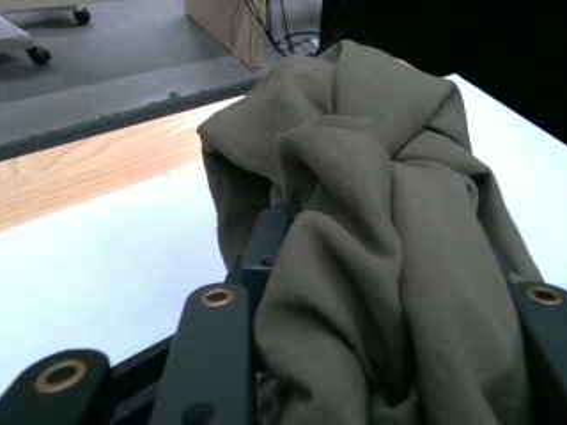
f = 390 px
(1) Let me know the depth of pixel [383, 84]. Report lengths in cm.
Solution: 10.1
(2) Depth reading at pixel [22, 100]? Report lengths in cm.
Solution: 134.7
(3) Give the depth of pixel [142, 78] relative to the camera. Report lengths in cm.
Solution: 150.9
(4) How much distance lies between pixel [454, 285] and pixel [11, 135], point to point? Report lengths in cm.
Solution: 146.2
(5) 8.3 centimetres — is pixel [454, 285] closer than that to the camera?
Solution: Yep
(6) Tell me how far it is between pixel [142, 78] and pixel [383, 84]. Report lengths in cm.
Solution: 158.8
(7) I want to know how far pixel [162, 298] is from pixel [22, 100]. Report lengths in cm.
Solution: 142.1
